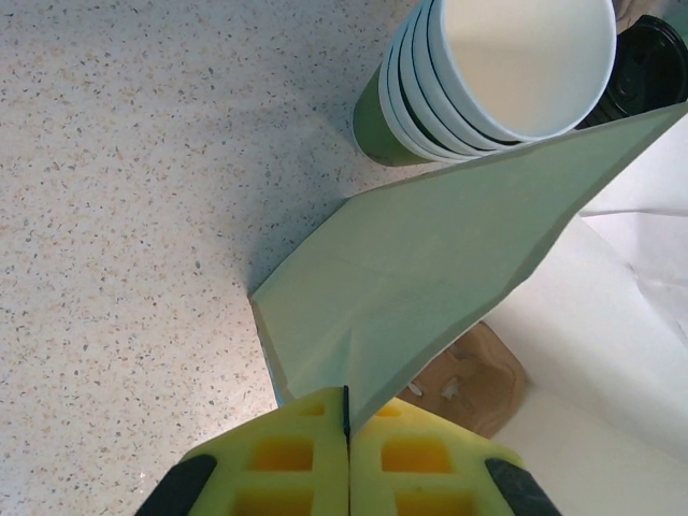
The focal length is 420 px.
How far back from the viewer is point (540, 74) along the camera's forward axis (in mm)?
183

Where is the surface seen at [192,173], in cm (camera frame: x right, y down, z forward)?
(-11.0, -6.1, 30.3)

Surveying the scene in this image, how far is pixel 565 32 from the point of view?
0.615 feet

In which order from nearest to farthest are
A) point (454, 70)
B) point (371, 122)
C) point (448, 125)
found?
1. point (454, 70)
2. point (448, 125)
3. point (371, 122)

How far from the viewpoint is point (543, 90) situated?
18.3 cm

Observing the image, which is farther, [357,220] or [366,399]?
[357,220]

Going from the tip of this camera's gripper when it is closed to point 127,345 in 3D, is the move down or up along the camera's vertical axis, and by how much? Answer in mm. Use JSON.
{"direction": "down", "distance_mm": 29}

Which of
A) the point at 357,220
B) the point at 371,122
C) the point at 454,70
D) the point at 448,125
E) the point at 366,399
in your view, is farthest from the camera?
the point at 371,122

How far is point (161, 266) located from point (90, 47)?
0.510 ft

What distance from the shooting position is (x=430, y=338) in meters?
0.09

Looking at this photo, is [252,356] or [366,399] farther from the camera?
[252,356]

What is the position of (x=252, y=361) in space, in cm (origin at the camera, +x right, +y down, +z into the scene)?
(-7.1, 8.0, 32.2)

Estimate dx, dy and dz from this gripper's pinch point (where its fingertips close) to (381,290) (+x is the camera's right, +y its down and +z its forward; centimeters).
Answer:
(1.0, -2.4, 4.0)

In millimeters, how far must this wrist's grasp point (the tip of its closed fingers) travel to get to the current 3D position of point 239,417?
260

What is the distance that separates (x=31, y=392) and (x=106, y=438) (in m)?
0.06

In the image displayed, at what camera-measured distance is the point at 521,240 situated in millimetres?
94

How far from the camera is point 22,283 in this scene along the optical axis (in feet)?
0.91

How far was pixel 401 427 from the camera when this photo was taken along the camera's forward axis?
7.2cm

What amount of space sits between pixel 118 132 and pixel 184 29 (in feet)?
0.29

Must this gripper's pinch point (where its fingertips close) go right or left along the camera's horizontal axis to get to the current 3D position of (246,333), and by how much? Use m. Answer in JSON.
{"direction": "left", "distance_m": 0.076}

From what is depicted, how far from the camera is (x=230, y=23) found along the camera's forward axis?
0.30 metres

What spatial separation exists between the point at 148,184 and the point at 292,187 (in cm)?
10.3

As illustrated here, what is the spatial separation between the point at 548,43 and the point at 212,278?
9.98 inches

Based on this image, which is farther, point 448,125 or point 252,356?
point 252,356

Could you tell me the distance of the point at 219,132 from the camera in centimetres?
30.7

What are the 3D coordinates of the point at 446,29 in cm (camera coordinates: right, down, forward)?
(4.0, -8.9, 16.3)

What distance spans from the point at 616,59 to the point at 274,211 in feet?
1.01
